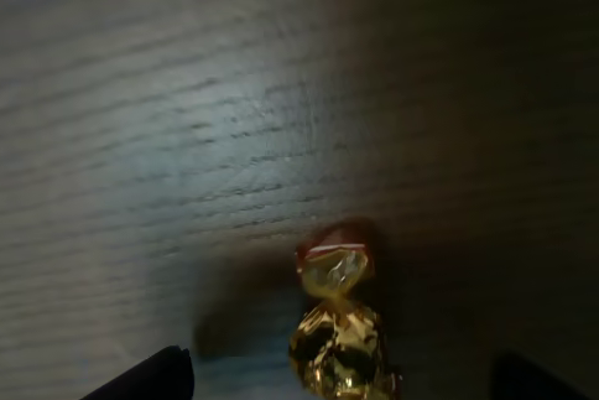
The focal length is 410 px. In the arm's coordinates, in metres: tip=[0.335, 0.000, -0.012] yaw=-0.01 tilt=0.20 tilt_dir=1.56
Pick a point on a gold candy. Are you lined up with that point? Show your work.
Gold candy: at (338, 334)
Going straight down, the gripper lands at: (346, 351)
Gap right in the image ≈ -0.002 m
Gap up in the image ≈ 0.011 m
Image right, in the arm's axes = (cos(yaw), sin(yaw)) = (cos(-0.01), sin(-0.01)) = (1.000, -0.010)
Image up, in the arm's axes = (-sin(yaw), cos(yaw)) = (0.010, 1.000)
Move = gap right · image right + gap up · image up = -0.002 · (1.000, -0.010) + 0.011 · (0.010, 1.000) = (-0.002, 0.011) m
New position = tip + move = (0.335, 0.000) + (-0.002, 0.011) = (0.333, 0.011) m
Length of the move = √((-0.002)² + 0.011²) = 0.011 m
Lined up (within 0.02 m)? 0.011 < 0.02, so yes
